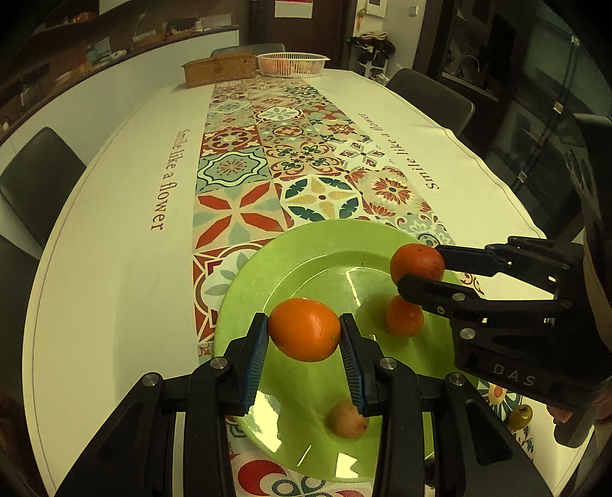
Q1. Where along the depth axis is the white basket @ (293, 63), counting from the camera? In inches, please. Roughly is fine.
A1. It's roughly 24 in from the lens.

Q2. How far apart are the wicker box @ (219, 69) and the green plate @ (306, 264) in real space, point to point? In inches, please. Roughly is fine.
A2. My estimate is 32 in.

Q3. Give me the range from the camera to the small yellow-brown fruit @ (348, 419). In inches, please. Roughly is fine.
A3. Roughly 5 in from the viewpoint.

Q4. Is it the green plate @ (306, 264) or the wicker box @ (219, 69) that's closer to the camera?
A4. The green plate is the nearer one.

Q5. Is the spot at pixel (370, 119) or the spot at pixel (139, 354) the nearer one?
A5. The spot at pixel (139, 354), it seems.

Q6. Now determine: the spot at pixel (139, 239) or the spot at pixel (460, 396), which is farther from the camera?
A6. The spot at pixel (139, 239) is deeper.

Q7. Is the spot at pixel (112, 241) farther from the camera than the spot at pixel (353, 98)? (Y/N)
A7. N.

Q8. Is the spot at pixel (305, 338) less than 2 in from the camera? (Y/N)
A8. N.

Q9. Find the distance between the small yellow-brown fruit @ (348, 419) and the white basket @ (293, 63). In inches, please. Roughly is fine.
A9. approx 36 in

